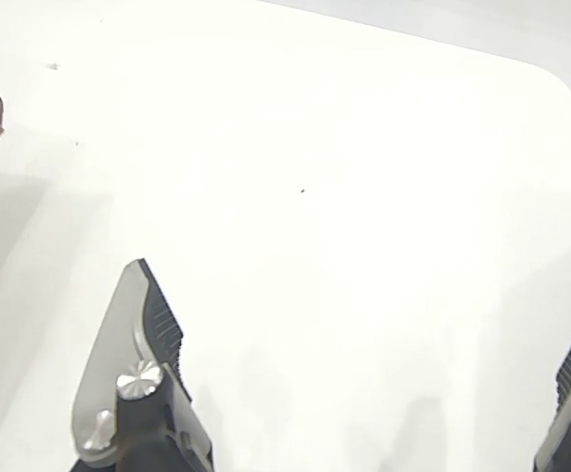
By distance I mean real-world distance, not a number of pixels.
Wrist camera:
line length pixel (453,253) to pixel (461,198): 2.2 inches
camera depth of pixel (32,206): 12.8 inches
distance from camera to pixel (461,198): 13.0 inches
